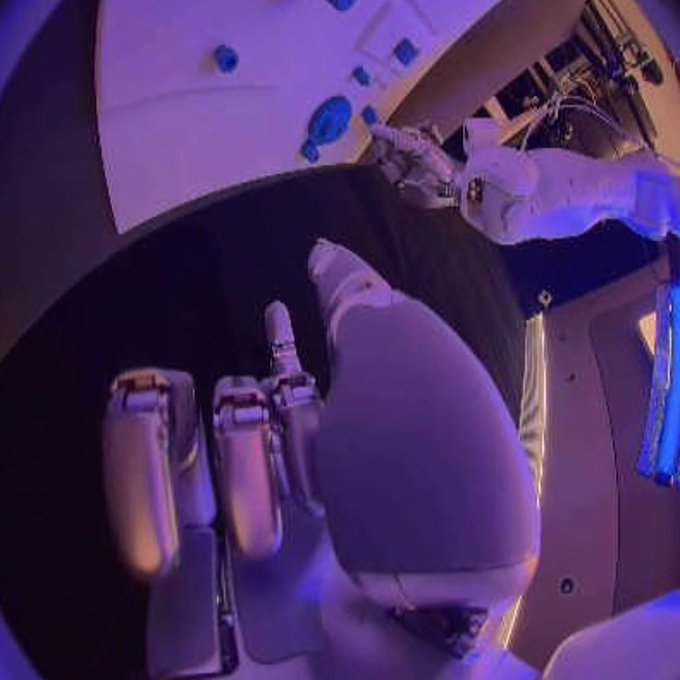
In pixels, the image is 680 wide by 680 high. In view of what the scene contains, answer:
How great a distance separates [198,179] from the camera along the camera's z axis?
0.187 meters

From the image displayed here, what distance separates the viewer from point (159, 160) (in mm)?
134

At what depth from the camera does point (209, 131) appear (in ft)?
0.496

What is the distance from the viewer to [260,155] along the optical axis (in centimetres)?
22.4

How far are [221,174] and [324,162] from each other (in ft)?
0.589

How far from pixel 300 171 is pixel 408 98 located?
205 millimetres

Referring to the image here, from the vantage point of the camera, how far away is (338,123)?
236mm

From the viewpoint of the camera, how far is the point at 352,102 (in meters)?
0.239

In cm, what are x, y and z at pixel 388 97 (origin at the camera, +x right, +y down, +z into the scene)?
(6.8, -28.3, 26.5)

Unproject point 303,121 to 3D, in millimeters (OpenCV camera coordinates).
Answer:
(-42, -201, 221)

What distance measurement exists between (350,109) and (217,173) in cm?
16.7

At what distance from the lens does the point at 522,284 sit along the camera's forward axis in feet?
6.846

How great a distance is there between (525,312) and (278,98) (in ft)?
9.615

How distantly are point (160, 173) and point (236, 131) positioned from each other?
75mm

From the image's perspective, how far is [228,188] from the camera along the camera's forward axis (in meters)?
0.231

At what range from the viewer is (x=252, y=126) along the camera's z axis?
180mm

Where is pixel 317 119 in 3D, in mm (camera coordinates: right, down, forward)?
(-26, -201, 220)
